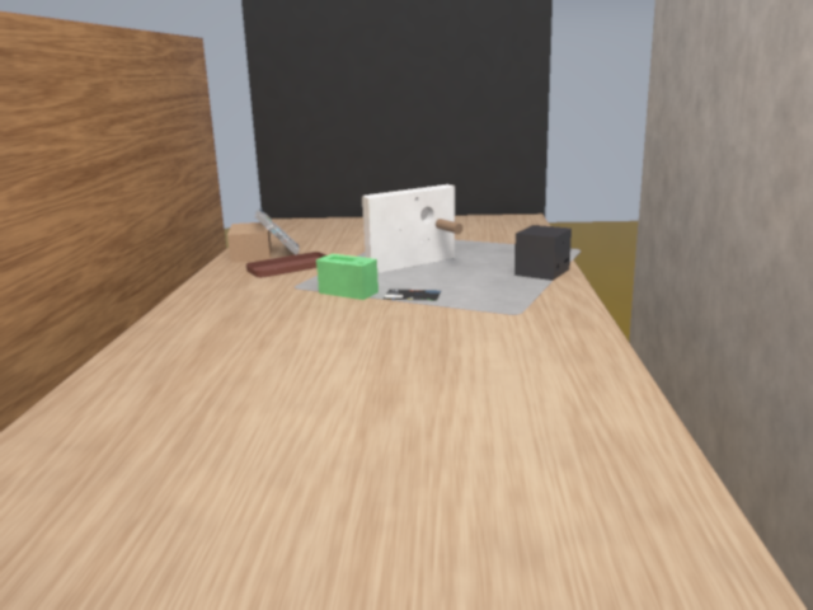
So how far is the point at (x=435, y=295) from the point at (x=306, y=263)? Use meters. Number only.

0.29

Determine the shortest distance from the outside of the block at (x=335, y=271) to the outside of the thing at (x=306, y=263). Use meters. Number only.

0.13

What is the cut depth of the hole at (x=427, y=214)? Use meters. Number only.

0.02

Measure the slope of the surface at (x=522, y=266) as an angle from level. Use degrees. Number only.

90

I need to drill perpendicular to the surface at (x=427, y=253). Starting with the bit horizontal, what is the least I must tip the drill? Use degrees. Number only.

0

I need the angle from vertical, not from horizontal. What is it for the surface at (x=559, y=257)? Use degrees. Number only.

1

